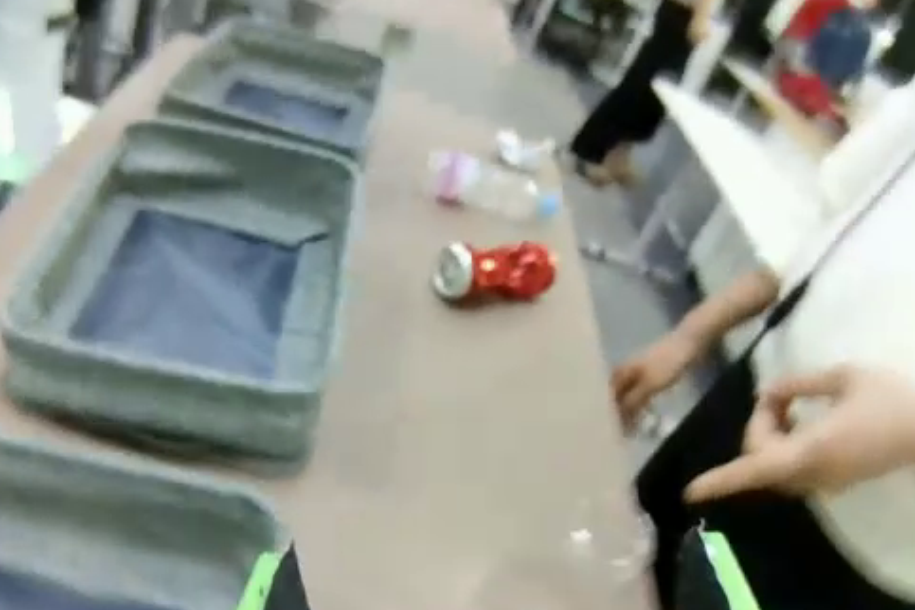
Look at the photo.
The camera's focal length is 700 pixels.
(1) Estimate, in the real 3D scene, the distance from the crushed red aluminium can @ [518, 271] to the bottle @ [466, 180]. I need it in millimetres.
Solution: around 164 millimetres
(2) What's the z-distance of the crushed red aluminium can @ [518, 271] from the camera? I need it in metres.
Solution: around 0.68 metres
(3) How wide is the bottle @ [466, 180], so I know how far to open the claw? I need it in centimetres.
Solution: around 6 centimetres
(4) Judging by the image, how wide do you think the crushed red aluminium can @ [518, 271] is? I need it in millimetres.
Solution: around 49 millimetres
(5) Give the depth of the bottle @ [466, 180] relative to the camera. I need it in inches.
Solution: around 31 inches
